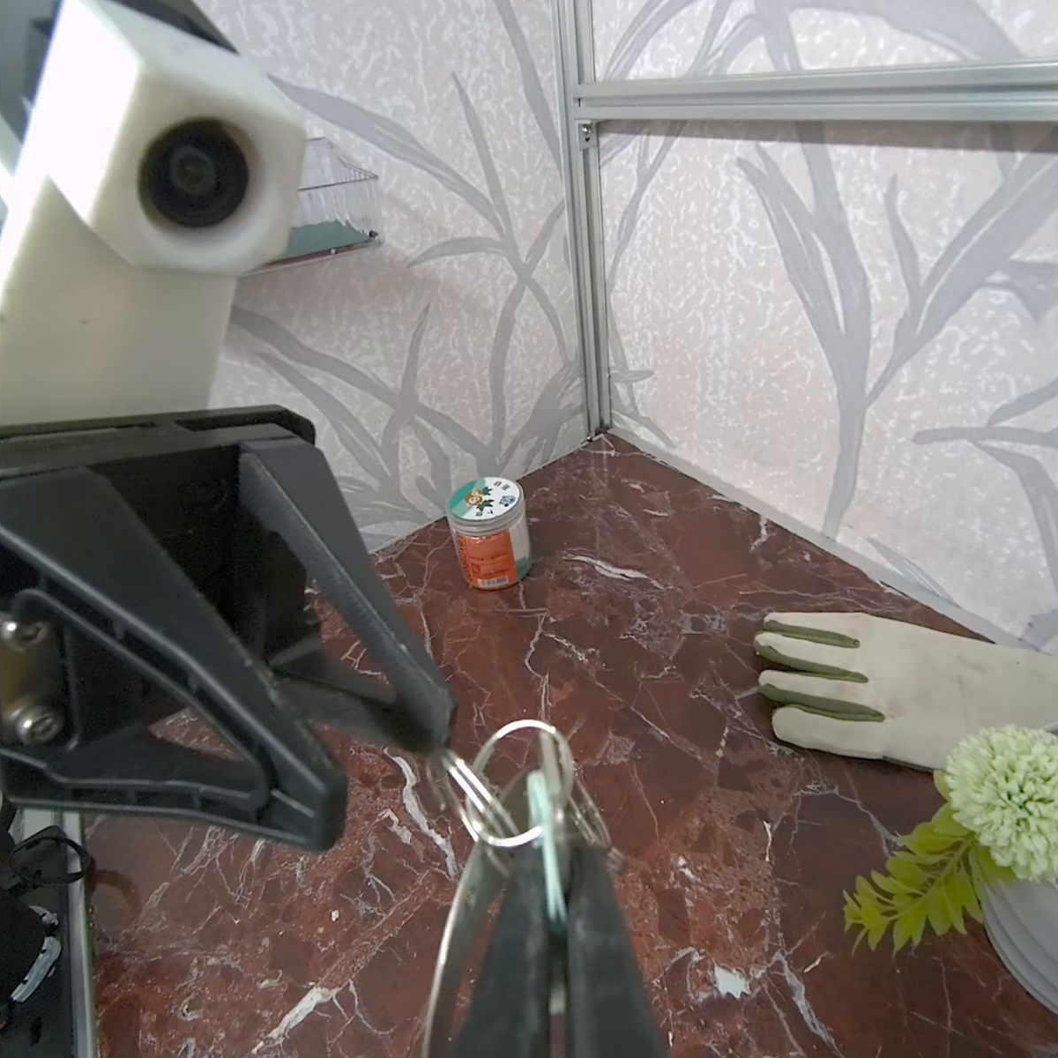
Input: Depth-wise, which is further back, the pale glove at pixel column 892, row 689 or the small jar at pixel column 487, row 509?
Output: The small jar.
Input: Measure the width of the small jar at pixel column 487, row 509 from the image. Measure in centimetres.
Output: 7.7 centimetres.
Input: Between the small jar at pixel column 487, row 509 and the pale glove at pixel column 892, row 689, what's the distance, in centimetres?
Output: 39.8 centimetres.
